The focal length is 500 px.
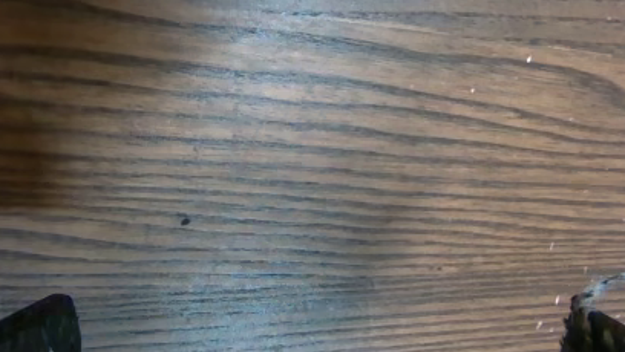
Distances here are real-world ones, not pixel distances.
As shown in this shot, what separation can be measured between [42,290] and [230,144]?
57 mm

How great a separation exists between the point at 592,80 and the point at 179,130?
0.121m

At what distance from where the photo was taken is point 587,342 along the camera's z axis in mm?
87

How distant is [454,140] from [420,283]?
4.6 cm

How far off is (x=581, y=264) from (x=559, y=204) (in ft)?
0.090

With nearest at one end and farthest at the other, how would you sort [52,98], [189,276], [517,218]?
[52,98] → [189,276] → [517,218]

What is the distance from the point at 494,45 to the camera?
13.4 centimetres

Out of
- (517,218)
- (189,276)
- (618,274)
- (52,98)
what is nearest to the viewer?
(52,98)

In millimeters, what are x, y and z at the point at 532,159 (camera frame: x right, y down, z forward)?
(67, -5, 150)

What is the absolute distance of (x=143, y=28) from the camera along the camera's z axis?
0.357ft

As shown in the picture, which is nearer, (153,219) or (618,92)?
(153,219)

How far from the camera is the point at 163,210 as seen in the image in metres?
0.124

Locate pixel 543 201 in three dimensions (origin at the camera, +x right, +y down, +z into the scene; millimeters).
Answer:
(74, 8, 157)

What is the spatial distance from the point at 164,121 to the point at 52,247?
0.131 ft

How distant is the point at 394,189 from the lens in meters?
0.140

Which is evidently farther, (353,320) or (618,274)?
(618,274)

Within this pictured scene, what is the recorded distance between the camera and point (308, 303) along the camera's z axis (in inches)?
5.70

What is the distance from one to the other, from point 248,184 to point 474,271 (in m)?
0.079

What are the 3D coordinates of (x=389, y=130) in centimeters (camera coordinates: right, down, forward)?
(2.1, -1.2, 13.4)

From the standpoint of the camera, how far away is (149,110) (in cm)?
11.5

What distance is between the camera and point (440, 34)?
0.128 m

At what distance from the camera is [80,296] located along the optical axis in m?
0.125
